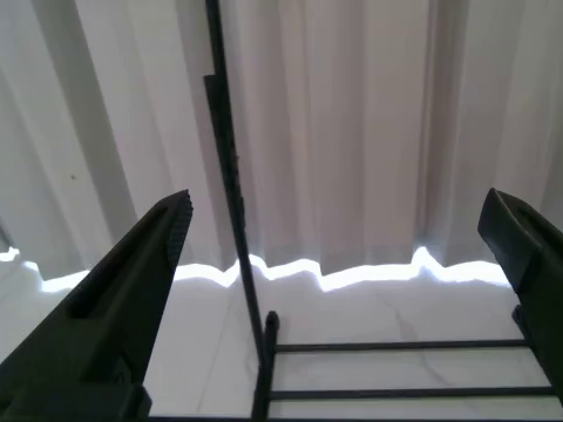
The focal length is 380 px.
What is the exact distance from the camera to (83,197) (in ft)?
3.901

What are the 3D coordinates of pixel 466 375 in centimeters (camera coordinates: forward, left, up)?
(93.1, -46.4, -41.4)

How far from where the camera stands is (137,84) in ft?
3.396

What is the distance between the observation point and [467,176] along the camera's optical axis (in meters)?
1.090

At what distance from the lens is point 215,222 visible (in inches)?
48.40

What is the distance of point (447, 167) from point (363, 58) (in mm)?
402

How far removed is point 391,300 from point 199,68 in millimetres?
864

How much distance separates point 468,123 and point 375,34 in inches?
13.78

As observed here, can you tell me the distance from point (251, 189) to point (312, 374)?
57.7 cm

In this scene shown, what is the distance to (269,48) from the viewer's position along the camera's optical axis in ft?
3.310

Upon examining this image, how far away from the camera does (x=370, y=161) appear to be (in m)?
1.109

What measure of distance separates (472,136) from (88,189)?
1.120 m

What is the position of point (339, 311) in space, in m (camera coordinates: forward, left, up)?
(1.153, -0.177, -0.303)

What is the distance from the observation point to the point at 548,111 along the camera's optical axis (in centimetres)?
97.1

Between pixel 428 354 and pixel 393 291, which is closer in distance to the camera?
pixel 428 354

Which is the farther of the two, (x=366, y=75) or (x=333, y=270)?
(x=333, y=270)

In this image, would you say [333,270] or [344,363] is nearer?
[344,363]

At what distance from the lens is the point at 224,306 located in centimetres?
119.0

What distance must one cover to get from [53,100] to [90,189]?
0.870 feet

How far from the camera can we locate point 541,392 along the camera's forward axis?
2.855 feet

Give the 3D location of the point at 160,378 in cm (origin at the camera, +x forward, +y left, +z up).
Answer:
(99.1, 30.6, -42.4)
